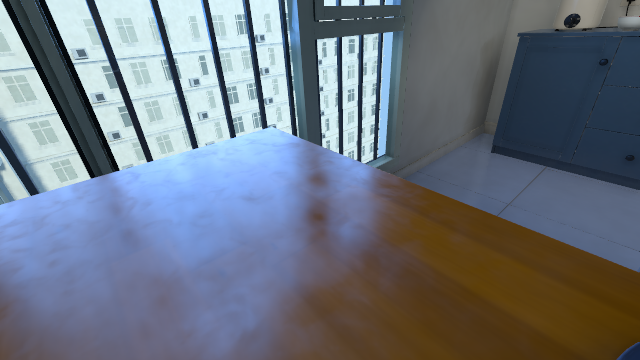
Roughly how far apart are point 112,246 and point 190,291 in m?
0.10

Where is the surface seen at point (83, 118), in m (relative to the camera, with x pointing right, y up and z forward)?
(-0.586, 0.152, 0.703)

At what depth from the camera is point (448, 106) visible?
1.94m

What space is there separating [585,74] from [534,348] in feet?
6.83

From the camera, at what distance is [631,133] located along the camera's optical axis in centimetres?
151.9

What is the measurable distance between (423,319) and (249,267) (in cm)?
12.9

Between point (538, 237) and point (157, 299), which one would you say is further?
point (538, 237)

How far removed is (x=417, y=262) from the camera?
21.7 centimetres

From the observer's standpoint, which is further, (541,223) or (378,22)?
(541,223)

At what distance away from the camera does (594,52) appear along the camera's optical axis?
1525 mm

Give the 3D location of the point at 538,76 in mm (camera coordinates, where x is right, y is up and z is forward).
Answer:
(1340, 635, 1742)

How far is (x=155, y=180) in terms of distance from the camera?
360mm

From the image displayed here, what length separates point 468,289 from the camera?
0.19m

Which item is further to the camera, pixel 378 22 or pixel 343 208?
pixel 378 22

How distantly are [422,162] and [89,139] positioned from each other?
5.810ft

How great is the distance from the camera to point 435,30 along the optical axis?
1546 mm

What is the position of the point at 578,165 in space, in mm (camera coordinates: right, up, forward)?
(1604, 90, 1764)

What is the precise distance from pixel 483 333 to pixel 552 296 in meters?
0.06

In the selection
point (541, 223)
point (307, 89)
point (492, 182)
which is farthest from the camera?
point (492, 182)

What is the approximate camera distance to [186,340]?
172 mm

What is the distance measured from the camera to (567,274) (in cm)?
20.0

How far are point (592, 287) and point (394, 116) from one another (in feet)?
4.89

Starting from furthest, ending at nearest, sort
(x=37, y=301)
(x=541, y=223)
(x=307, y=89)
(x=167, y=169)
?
1. (x=541, y=223)
2. (x=307, y=89)
3. (x=167, y=169)
4. (x=37, y=301)
